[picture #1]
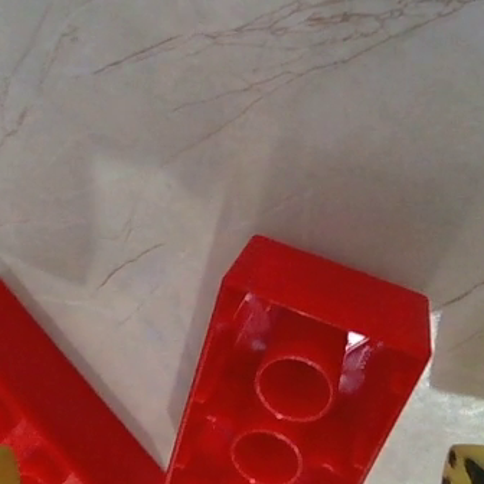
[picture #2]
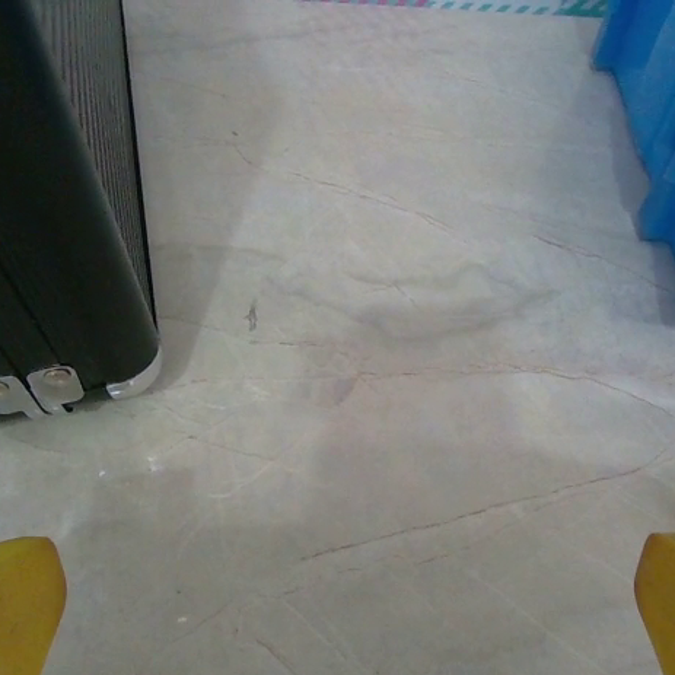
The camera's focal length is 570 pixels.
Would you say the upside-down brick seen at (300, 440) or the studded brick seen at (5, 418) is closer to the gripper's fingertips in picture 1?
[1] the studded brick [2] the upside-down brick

[2]

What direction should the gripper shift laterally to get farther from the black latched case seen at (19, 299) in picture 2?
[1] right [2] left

[1]

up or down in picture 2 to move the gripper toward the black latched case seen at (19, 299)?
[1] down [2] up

[2]

